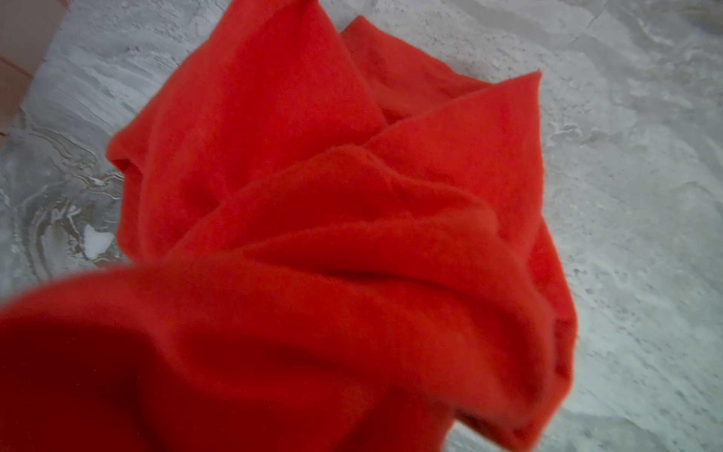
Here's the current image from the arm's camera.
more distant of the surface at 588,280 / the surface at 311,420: surface at 588,280
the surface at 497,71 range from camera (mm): 147
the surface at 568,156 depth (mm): 135
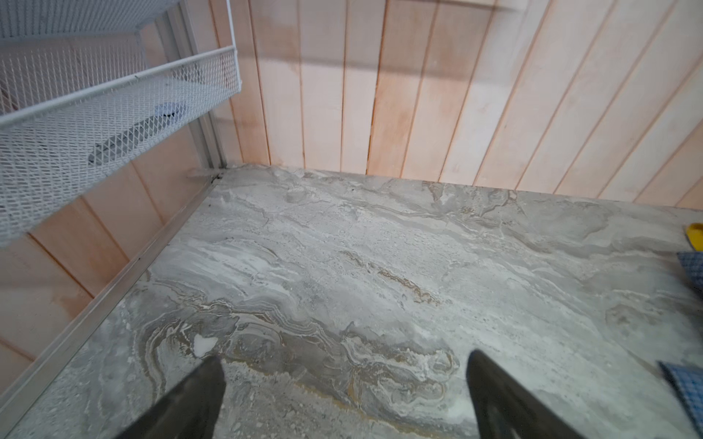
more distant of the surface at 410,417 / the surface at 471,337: surface at 471,337
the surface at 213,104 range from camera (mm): 266
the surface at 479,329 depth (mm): 242
